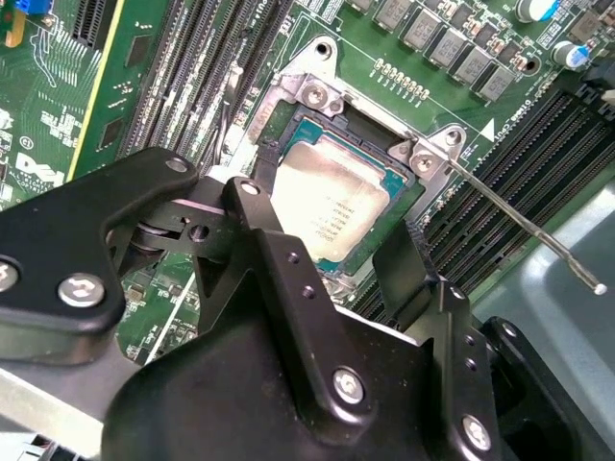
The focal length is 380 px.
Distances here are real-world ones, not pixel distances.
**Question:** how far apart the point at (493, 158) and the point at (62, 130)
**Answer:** 0.164 meters.

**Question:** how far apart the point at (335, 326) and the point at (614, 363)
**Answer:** 0.106 meters.

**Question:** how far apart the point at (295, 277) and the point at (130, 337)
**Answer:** 0.162 meters.

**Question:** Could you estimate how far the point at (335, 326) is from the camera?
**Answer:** 0.072 meters.

